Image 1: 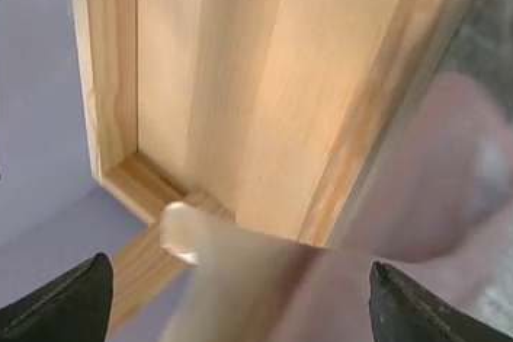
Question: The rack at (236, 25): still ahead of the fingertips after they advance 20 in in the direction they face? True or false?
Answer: False

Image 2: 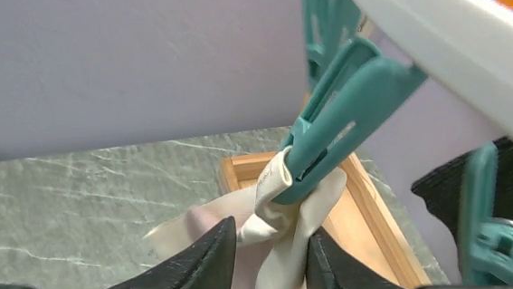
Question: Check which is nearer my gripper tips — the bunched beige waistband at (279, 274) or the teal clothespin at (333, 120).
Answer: Closest is the bunched beige waistband.

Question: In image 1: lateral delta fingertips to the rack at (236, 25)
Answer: Roughly 0.6 in to the left for the rack at (236, 25).

